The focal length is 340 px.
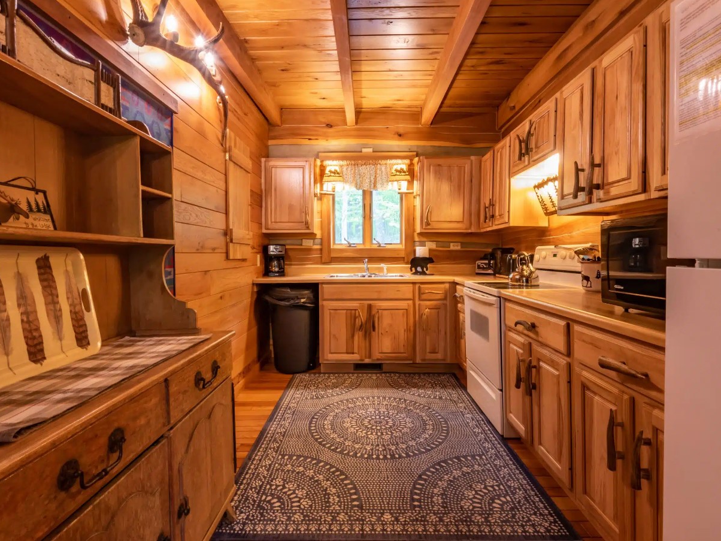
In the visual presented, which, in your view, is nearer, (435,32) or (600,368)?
(600,368)

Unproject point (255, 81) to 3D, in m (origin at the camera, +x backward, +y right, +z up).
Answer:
(-2.76, -0.85, 1.53)

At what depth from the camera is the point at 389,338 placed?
10.4 feet

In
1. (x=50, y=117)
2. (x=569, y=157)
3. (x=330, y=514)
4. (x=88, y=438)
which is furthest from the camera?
(x=569, y=157)

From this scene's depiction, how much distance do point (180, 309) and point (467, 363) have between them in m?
2.15

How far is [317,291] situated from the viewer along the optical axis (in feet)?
10.9

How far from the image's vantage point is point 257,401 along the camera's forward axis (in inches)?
103

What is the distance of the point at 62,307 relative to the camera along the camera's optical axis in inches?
40.7

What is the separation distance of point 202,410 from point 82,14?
57.4 inches

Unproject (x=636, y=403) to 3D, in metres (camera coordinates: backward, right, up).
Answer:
(-1.11, 0.88, -0.43)

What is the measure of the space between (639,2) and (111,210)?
104 inches

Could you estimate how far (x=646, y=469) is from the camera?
105 centimetres

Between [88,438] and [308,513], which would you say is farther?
[308,513]

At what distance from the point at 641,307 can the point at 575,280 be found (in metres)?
1.15

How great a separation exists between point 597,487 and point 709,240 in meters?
1.08

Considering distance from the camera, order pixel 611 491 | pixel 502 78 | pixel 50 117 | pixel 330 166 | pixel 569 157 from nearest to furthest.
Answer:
1. pixel 50 117
2. pixel 611 491
3. pixel 569 157
4. pixel 502 78
5. pixel 330 166

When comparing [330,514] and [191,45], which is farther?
[191,45]

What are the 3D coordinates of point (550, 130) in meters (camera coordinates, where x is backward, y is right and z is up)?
(-2.15, 1.19, 0.87)

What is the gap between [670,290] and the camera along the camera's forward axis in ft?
2.56

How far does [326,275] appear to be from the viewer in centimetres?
365

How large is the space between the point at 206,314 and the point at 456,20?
2.43 m

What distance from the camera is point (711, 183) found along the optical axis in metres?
0.68

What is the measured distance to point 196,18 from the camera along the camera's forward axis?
196 centimetres
